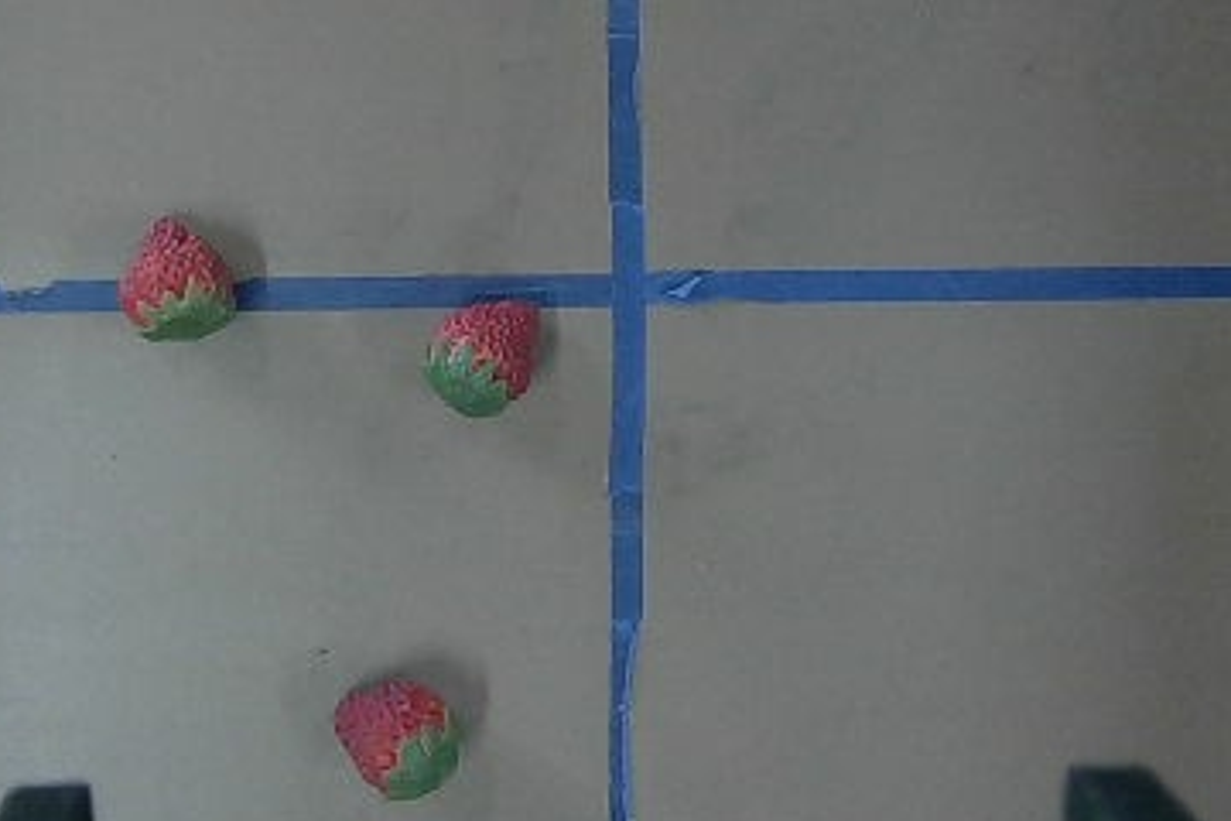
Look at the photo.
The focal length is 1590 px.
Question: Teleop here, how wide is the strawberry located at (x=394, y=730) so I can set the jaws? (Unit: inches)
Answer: 1.2 in.

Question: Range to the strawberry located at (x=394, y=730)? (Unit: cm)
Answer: 45.7 cm.

